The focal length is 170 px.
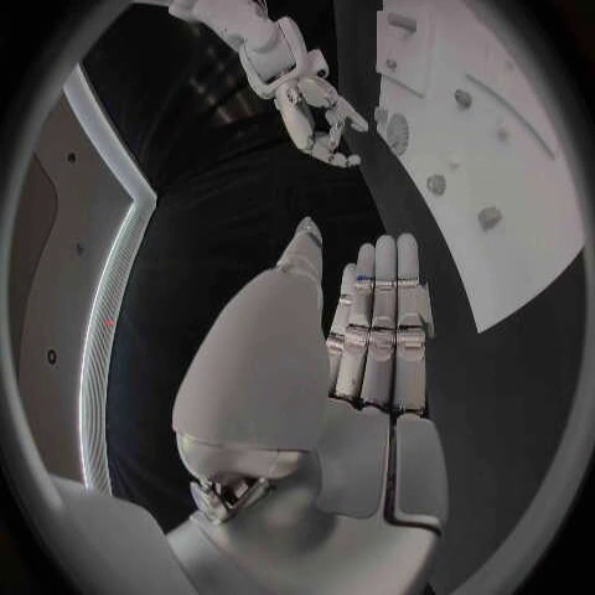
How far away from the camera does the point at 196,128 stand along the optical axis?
105.2 cm

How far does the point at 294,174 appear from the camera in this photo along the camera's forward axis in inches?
40.78

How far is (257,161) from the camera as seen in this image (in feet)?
3.866

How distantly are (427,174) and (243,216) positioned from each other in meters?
0.964

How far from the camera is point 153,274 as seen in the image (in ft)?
2.934

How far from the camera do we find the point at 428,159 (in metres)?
0.170

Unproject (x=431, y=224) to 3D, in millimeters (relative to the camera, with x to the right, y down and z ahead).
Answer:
(202, -89, 203)

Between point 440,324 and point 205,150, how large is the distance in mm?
1920

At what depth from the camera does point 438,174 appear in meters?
0.159

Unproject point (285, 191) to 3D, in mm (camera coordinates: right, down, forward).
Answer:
(-94, -531, 975)

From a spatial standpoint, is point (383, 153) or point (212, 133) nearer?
point (383, 153)

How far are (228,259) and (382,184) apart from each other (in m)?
0.762

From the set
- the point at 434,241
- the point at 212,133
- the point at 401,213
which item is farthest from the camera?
the point at 212,133

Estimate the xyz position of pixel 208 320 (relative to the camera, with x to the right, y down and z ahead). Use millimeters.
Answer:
(-436, 88, 728)

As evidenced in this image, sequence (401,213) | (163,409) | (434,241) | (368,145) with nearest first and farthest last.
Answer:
1. (434,241)
2. (401,213)
3. (368,145)
4. (163,409)

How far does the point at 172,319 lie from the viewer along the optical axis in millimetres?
752

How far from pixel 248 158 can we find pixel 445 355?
1611mm

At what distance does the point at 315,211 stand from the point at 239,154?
100.6 cm

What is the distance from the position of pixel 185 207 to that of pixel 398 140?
146.9 centimetres

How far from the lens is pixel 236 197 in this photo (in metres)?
1.032

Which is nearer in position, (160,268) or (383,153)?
(383,153)

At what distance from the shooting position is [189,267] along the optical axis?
86.3 cm

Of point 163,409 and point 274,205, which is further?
point 274,205
